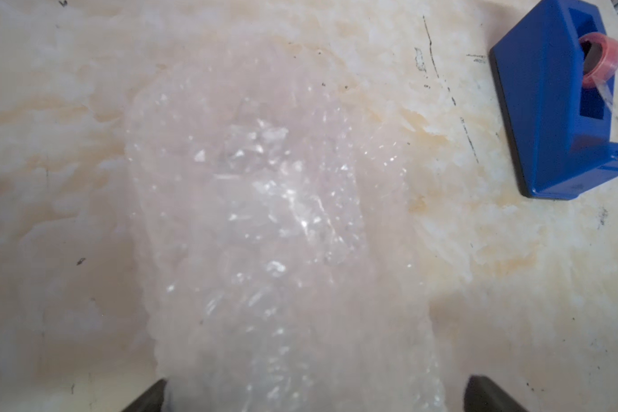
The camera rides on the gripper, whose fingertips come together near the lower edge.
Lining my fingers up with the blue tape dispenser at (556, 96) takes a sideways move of 19.2 cm to the right.
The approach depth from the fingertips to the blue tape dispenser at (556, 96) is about 19.8 cm.
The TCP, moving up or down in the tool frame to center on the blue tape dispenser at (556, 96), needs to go 6.3 cm up.
